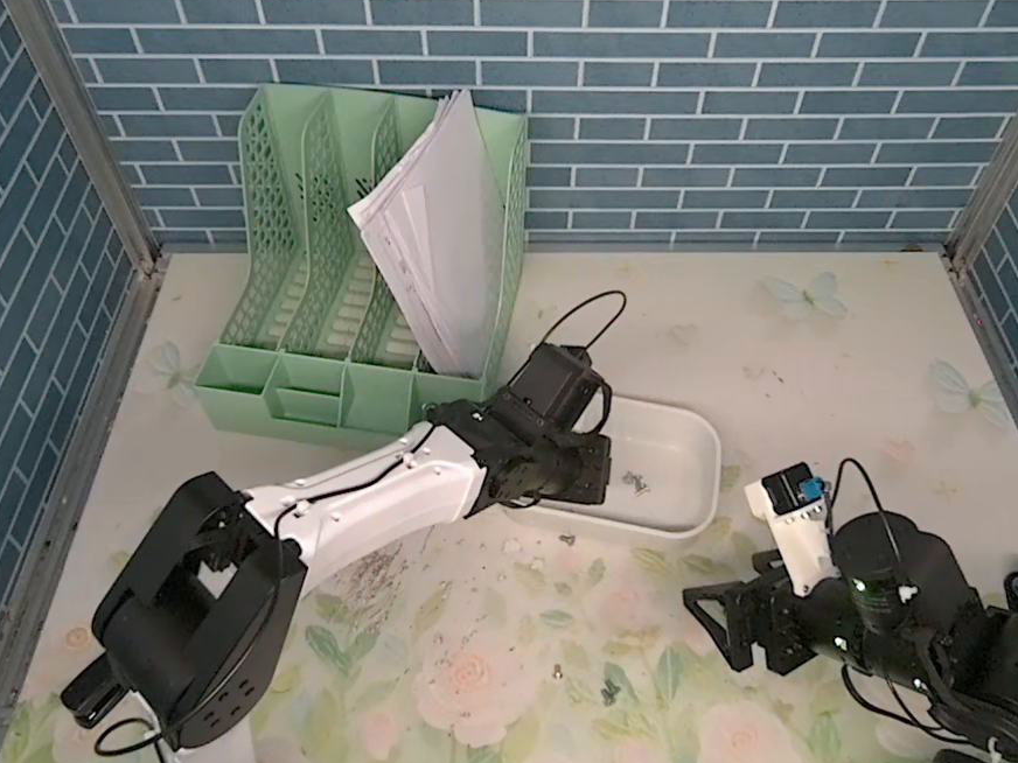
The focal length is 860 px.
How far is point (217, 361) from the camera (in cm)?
101.8
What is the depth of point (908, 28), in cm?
100.7
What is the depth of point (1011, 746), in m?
0.506
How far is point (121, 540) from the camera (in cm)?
95.2
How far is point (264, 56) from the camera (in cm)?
103.1
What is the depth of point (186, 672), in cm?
46.5
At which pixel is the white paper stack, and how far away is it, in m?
(438, 225), 0.931 m
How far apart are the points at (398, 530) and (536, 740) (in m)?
0.368
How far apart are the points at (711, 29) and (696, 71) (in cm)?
5.7
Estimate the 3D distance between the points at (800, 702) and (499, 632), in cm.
30.3
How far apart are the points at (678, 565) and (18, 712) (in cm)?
67.8
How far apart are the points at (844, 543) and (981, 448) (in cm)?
57.7
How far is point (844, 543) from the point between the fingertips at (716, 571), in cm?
18.8
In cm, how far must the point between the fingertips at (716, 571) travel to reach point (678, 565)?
19.8
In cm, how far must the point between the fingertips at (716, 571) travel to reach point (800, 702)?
21.4
